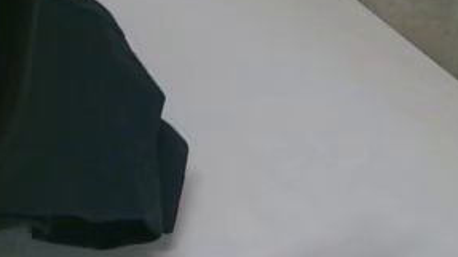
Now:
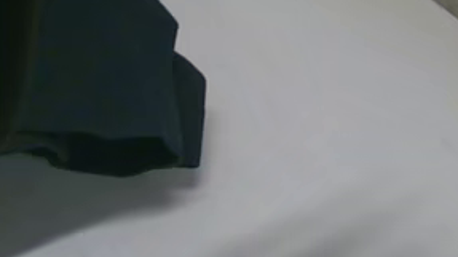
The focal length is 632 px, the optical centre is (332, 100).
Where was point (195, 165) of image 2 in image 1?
[171, 230]
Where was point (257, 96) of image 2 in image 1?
[240, 153]
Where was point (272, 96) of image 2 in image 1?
[255, 153]
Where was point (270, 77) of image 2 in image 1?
[254, 133]
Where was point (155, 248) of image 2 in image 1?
out of view
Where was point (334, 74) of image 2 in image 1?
[318, 129]
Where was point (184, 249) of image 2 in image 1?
out of view
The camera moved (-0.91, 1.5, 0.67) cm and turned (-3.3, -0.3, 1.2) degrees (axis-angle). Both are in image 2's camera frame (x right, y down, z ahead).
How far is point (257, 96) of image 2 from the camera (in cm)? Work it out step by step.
Same point in image 1: (240, 153)
Lens distortion: small
Corrected for the turn = (240, 153) rotated by (3.3, 0.3, -1.2) degrees = (244, 118)
Shift in y = 118 − 96 = 22 px
Pixels from centre = 118 − 100 = 18 px
Depth = (focal length × move down − pixels from centre × move ahead) / shift = (632 × 1.5 − 18 × 0.67) / 22 = (948 − 12.06) / 22 = 935.94 / 22 = 42.5 cm
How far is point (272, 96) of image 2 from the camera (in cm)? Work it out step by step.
Same point in image 1: (255, 153)
Lens distortion: small
Corrected for the turn = (255, 153) rotated by (3.3, 0.3, -1.2) degrees = (259, 118)
Shift in y = 118 − 96 = 22 px
Pixels from centre = 118 − 100 = 18 px
Depth = (focal length × move down − pixels from centre × move ahead) / shift = (632 × 1.5 − 18 × 0.67) / 22 = (948 − 12.06) / 22 = 935.94 / 22 = 42.5 cm
